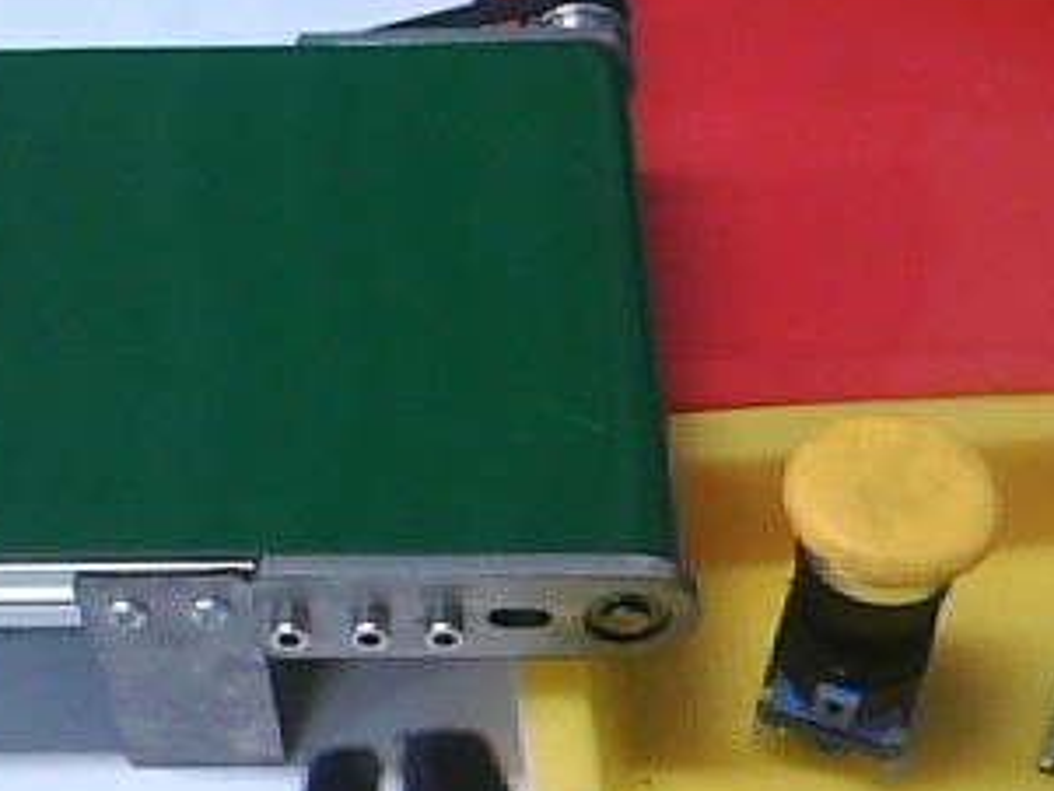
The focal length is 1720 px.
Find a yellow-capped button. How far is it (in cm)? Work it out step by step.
Location: (891, 498)
Opposite edges: (786, 504), (996, 504)
Apparent span = 996 - 786 = 210 px
Physical span ≈ 3.7 cm
Depth = focal length × physical span / apparent span = 1720 × 3.7 / 210 = 30.3 cm
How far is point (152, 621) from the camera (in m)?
0.32
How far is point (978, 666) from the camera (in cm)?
37.4
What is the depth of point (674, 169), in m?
0.48
